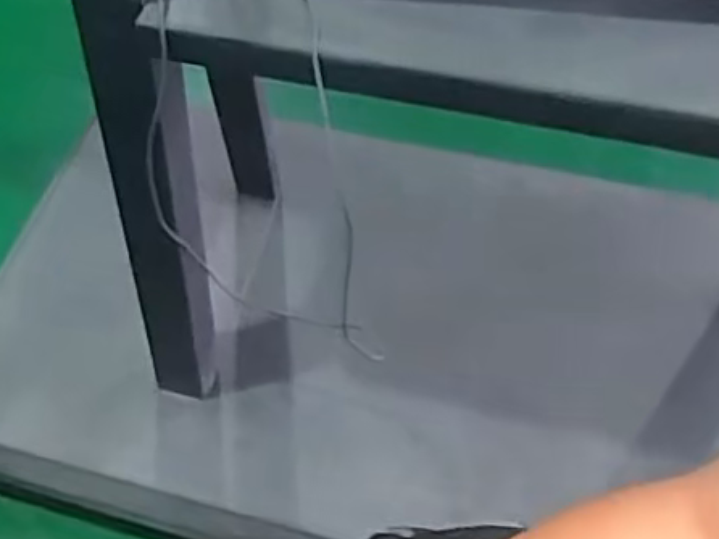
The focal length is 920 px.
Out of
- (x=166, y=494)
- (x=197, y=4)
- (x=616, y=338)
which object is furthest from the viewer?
(x=616, y=338)

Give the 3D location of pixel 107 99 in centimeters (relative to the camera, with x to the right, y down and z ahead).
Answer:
(-17.7, -11.8, 61.9)

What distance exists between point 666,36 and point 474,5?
0.113m

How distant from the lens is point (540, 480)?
2.965 feet

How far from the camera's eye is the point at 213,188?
1.053 meters

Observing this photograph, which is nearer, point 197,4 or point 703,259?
point 197,4

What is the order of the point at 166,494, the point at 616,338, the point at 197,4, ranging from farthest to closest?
1. the point at 616,338
2. the point at 166,494
3. the point at 197,4

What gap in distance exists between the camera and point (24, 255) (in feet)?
3.336

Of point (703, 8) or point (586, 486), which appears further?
point (586, 486)

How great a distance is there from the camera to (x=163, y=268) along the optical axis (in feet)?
2.914

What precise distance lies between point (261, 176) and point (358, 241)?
0.137 metres

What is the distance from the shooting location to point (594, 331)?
1012 millimetres

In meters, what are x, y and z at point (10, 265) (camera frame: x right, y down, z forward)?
(-0.393, -0.003, 1.004)

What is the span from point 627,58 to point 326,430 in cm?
50.7

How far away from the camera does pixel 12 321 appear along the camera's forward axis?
956 millimetres

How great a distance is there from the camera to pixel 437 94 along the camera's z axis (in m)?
0.534

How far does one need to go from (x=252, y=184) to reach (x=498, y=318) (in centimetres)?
31.5

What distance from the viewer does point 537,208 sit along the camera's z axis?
3.528 ft

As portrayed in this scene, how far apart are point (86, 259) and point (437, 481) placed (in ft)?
1.502

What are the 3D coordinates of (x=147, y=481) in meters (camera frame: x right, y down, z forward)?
(-0.202, 0.198, 0.882)

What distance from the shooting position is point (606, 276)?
1041mm

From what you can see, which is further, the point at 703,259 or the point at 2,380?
the point at 703,259

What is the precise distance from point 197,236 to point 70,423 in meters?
0.253
